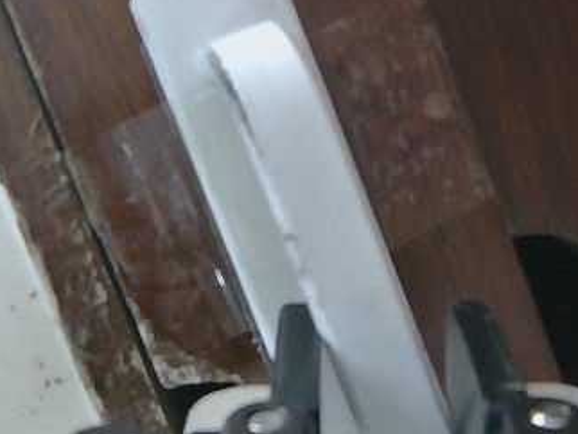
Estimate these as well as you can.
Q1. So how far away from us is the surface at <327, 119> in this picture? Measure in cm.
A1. 13.5 centimetres.

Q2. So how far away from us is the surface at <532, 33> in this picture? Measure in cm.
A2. 17.7 centimetres.

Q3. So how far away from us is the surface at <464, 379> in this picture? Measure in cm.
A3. 13.2 centimetres.

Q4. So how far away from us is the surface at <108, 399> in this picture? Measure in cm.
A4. 16.9 centimetres.

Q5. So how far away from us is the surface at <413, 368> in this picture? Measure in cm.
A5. 14.0 centimetres.

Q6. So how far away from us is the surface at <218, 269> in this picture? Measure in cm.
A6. 16.9 centimetres.

